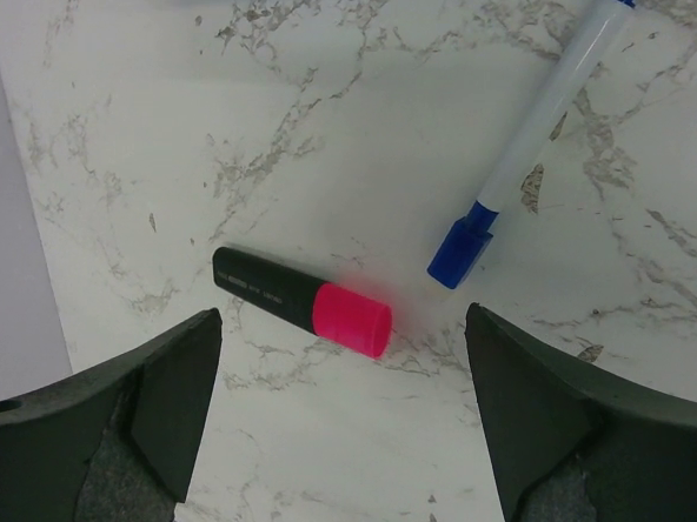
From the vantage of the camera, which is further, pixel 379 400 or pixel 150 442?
pixel 379 400

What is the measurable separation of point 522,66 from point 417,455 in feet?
0.572

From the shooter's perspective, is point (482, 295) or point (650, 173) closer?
point (650, 173)

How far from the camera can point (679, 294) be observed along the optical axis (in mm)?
139

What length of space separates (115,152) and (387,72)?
0.199 m

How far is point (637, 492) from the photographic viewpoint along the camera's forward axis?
0.203ft

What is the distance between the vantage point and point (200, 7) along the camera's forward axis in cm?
21.3

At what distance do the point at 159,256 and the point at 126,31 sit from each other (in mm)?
132

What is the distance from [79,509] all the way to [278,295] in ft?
0.490

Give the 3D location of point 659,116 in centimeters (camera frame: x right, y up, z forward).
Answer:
(8.8, 4.1, 12.9)

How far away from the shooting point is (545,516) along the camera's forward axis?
90mm

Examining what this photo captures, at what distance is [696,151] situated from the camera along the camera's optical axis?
0.127m

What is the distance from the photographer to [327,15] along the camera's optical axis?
17.7 centimetres

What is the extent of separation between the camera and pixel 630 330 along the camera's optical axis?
0.151 m

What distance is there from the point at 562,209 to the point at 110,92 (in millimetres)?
259

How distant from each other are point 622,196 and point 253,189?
0.523 ft

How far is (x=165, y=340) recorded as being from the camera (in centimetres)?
11.3

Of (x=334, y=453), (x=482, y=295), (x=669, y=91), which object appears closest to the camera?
(x=669, y=91)

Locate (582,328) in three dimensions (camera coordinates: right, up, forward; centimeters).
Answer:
(8.1, -2.3, 15.9)

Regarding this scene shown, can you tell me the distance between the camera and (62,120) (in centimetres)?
31.4

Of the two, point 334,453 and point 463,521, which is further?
point 334,453

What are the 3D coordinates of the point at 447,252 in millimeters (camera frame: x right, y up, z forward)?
(36, 3, 167)

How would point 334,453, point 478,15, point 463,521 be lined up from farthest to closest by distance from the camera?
point 334,453 → point 463,521 → point 478,15
